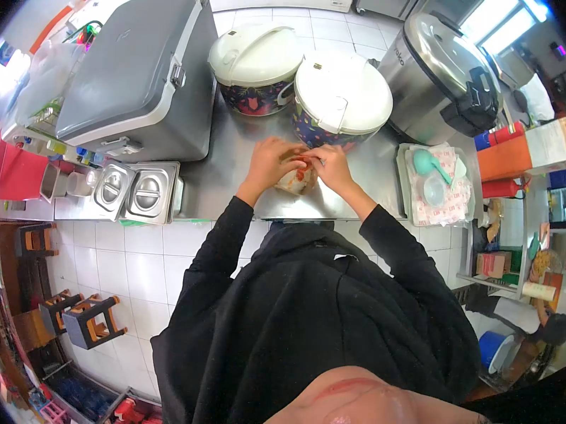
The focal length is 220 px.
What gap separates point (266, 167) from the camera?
42.7cm

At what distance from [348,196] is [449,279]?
6.186 ft

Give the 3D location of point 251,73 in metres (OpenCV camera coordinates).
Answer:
(-0.081, -0.358, 0.476)

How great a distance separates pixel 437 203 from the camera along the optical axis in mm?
615

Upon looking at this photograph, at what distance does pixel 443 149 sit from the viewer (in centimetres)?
66.6

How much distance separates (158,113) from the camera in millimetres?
307

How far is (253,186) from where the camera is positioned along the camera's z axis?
43.9 cm

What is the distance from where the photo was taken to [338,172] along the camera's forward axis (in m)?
0.44

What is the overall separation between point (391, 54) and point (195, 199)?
78.6cm

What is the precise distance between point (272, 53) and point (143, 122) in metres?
0.39

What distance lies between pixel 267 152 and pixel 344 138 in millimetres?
212

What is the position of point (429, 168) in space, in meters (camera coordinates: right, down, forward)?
(0.506, -0.156, 0.619)

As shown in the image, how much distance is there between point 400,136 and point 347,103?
1.231 ft

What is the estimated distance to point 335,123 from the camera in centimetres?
43.8

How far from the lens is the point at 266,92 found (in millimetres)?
499

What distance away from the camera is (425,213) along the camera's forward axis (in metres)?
0.64

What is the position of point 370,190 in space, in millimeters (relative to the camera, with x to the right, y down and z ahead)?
(284, -70, 661)

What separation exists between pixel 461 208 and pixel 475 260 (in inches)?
49.80
